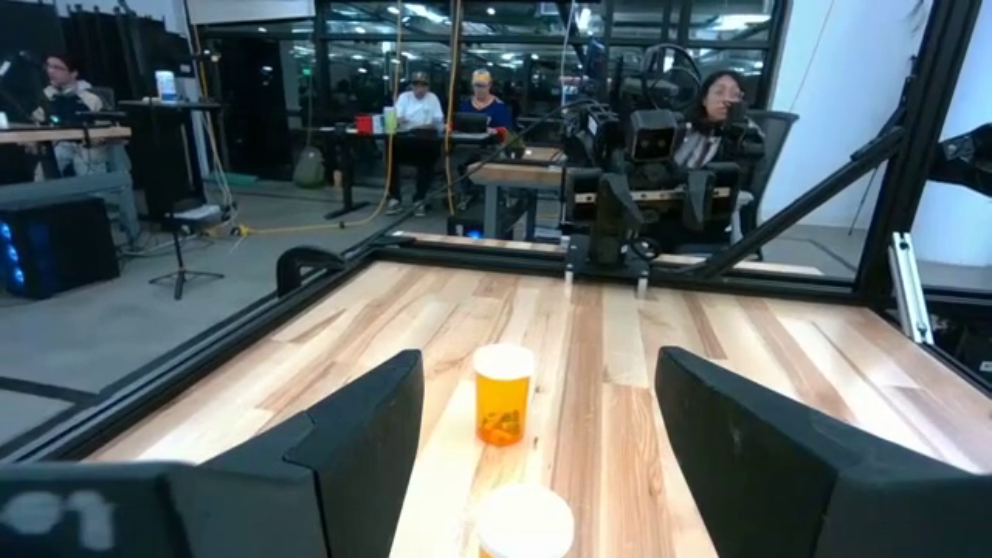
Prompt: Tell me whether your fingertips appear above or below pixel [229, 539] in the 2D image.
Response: Above.

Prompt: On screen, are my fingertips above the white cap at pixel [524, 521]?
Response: Yes.

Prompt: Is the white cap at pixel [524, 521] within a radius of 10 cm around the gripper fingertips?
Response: No.

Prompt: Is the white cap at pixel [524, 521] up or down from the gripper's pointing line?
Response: Down.

